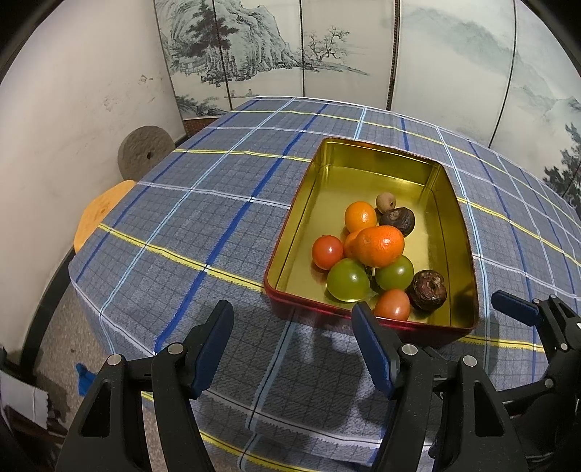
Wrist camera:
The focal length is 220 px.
Comparing the point at (252,420) with the point at (206,194), the object at greater depth is the point at (206,194).
The point at (414,142) appears at a camera distance of 375 mm.
The distance between the lens and the point at (326,73) is 807 mm.
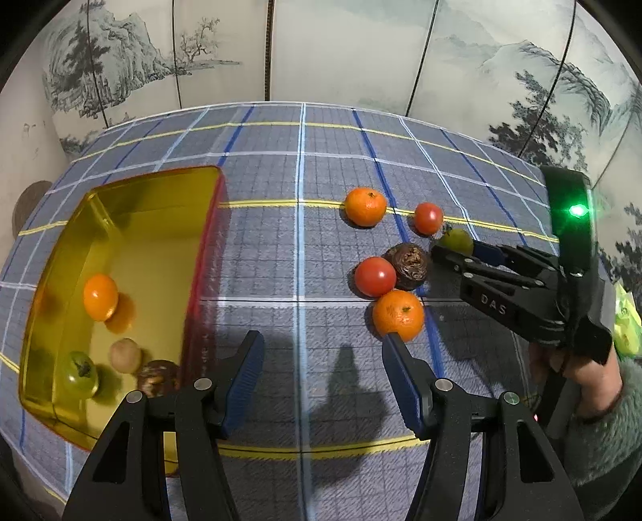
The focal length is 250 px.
Comparing the point at (156,257) with the point at (406,355), the object at greater depth is the point at (156,257).
The point at (478,188) appears at a camera distance of 317 mm.
The distance between the lens and the point at (359,65) is 573 mm.
